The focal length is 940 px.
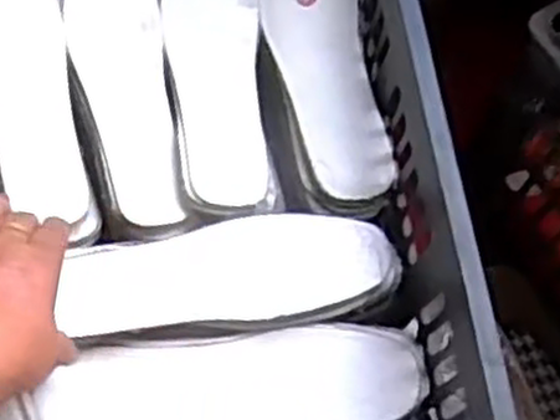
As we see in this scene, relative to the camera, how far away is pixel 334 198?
633 millimetres

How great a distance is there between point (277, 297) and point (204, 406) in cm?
8.2

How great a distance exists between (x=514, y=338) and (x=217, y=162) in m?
0.291

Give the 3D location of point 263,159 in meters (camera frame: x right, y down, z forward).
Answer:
(-0.011, -0.034, 0.645)

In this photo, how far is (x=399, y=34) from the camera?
2.055 ft

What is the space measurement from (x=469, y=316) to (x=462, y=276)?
22 mm

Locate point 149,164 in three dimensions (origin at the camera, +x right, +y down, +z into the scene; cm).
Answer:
(-8.8, -3.1, 63.2)

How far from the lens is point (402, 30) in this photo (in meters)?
0.613

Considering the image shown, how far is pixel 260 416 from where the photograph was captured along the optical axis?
0.592 metres

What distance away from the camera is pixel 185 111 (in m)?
0.650

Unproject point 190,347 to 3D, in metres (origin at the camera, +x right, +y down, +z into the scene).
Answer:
(-0.056, 0.087, 0.592)

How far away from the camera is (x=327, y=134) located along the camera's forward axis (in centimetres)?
64.9

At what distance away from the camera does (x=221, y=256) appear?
23.74 inches

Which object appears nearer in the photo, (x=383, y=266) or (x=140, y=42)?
(x=383, y=266)

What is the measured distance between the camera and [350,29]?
0.680 metres

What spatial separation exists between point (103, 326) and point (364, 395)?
0.166m

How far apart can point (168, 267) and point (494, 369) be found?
205mm

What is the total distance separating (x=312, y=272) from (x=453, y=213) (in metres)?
0.099

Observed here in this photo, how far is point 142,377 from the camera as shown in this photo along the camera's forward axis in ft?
1.911

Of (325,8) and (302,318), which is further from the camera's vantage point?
(325,8)

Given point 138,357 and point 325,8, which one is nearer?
point 138,357
